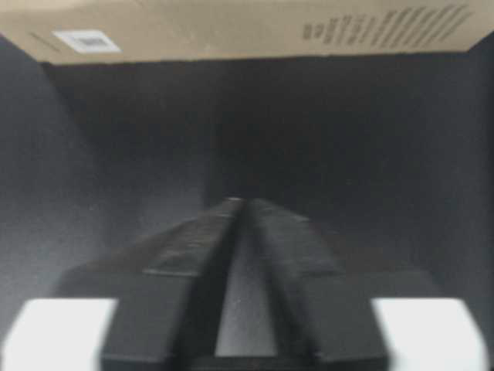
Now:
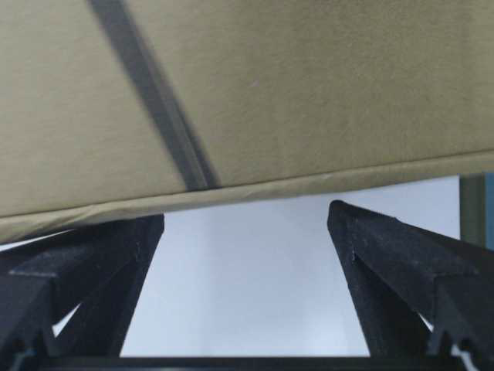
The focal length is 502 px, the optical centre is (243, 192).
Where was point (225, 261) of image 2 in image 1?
out of view
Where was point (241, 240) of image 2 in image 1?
out of view
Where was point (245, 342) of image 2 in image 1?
out of view
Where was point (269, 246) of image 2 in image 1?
out of view
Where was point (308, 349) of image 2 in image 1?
out of view
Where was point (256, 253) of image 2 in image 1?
out of view
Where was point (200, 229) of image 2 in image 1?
out of view
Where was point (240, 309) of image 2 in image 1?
out of view
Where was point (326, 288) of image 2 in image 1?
out of view
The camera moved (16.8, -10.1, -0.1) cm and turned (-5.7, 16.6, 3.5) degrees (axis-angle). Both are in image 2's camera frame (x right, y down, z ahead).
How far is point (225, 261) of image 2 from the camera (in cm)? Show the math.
Same point in image 1: out of view, so can't triangulate
Depth by eye ≈ 28.7 cm
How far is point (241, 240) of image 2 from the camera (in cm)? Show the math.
Same point in image 1: out of view, so can't triangulate
Depth by eye ≈ 28.7 cm
